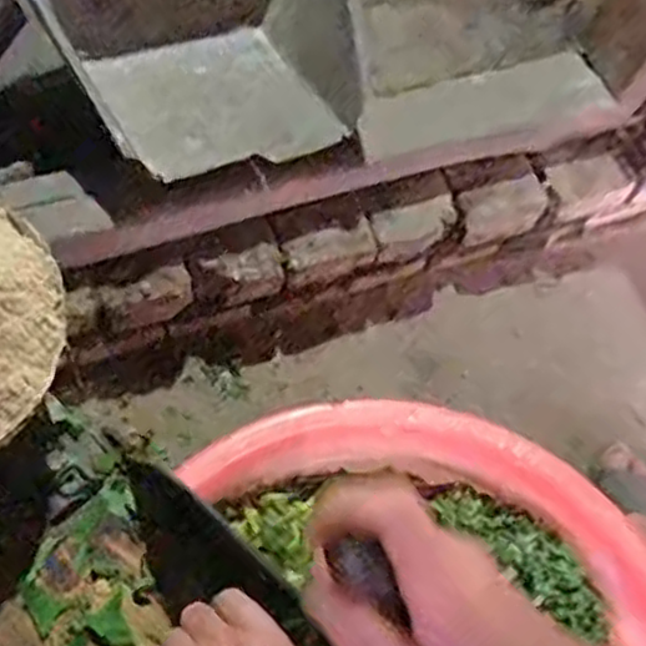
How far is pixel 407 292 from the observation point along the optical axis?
118.9cm

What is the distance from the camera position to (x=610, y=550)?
87.0cm

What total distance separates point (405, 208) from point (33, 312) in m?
0.71

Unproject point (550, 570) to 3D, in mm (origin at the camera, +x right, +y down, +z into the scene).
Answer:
(228, 252, 866)

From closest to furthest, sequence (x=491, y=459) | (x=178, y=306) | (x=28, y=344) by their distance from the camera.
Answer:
(x=28, y=344) → (x=491, y=459) → (x=178, y=306)

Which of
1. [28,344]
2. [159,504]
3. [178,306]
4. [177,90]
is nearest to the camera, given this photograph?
[28,344]

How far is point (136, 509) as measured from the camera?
540mm

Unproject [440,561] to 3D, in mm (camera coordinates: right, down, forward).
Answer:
(47, 98, 343)

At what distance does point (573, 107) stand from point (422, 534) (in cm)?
99.9

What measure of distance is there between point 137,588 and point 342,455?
42.8 cm

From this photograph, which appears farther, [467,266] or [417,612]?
[467,266]

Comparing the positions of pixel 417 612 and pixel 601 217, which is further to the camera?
pixel 601 217

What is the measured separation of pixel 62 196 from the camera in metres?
1.04

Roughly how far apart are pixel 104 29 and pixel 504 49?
68.3 cm

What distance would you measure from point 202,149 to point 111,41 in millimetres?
317

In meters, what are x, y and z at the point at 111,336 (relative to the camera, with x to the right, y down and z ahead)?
(-0.267, 0.017, 1.053)

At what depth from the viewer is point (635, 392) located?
117.7 centimetres

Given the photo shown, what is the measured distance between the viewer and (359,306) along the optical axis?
116.5 centimetres

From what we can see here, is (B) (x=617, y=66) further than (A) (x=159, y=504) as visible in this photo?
Yes

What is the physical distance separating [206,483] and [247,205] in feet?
1.20

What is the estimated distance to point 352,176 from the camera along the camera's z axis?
1110mm

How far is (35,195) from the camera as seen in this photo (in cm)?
105.4

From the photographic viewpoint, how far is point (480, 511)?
2.920ft
